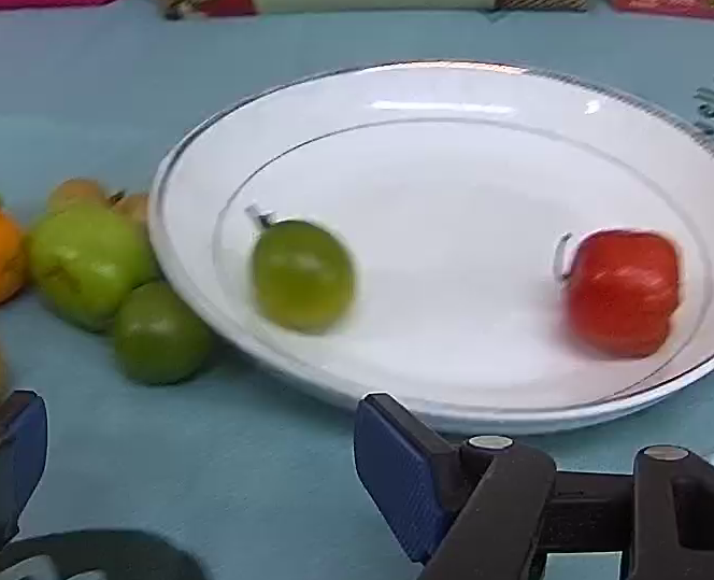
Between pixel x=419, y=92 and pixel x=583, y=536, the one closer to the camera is pixel x=583, y=536.
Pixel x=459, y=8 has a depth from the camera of 43.0 cm.
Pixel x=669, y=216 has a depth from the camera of 27.0 cm.
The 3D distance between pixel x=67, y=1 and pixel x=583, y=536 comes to 46.9 cm.
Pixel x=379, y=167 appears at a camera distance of 30.3 cm.
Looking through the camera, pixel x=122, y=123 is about 33.5 cm away.
